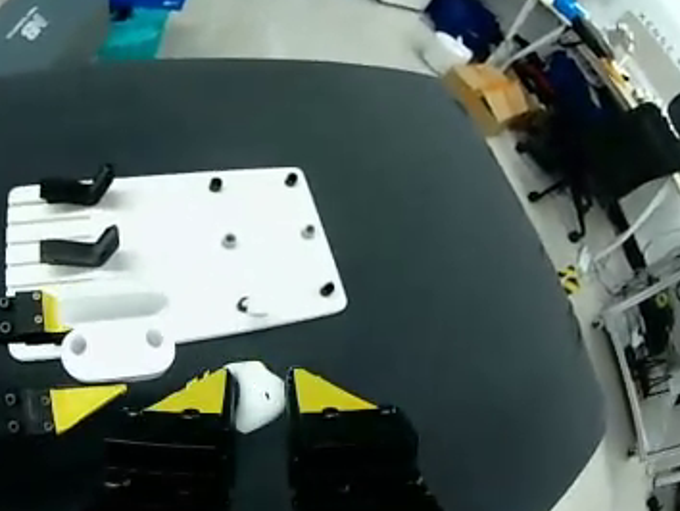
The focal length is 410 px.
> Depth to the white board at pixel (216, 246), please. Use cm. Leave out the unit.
34.9
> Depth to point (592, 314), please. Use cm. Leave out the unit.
198.6
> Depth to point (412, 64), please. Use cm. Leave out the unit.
222.3
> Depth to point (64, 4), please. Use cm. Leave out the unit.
54.1
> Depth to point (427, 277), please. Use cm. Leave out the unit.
45.5
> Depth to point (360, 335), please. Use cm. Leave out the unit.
38.6
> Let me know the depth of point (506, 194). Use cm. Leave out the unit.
60.4
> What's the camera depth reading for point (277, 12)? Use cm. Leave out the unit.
192.3
